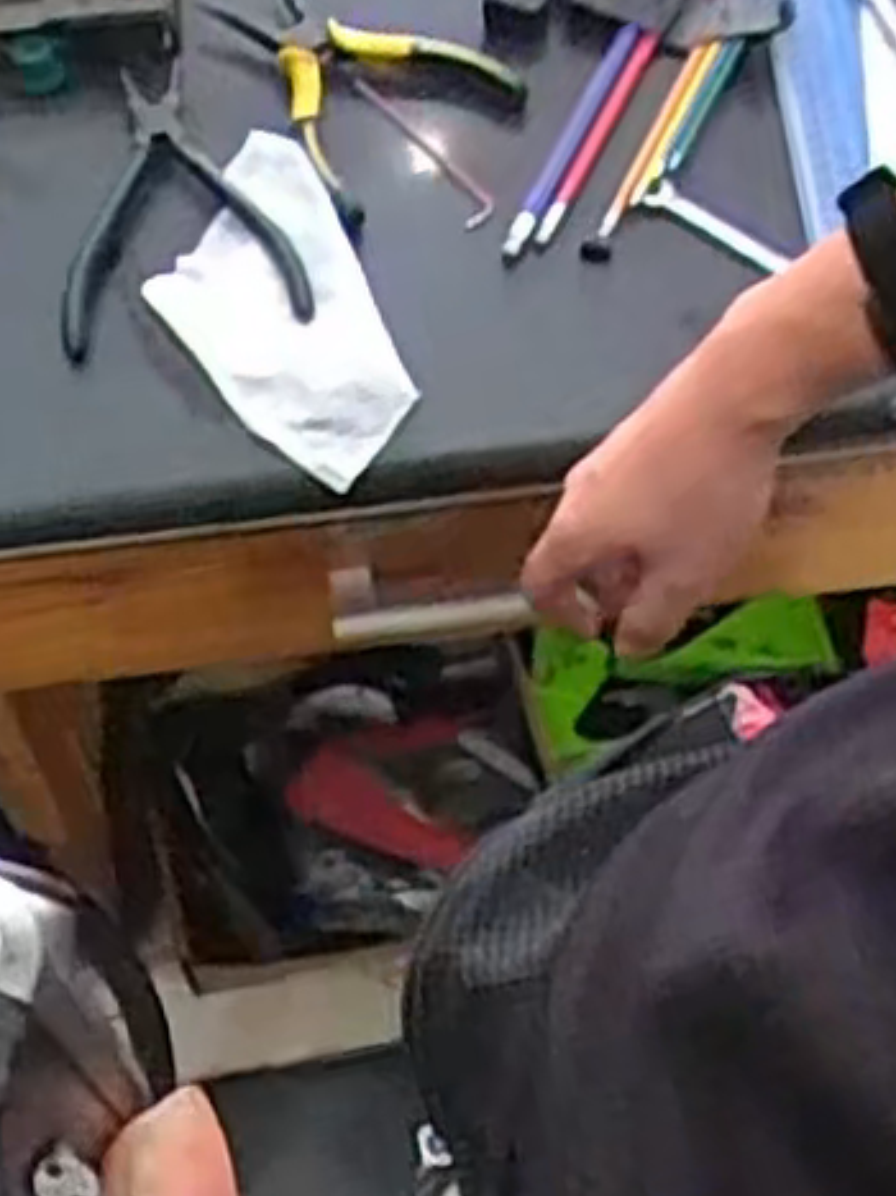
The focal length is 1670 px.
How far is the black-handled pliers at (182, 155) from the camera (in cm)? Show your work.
Edges: (176, 76), (71, 365)
Real span across the line of sight ≈ 13.9 cm
Span in pixels = √((176 - 71)² + (365 - 76)²) = 307 px
Depth = focal length × real span / span in pixels = 1670 × 13.9 / 307 = 75.6 cm
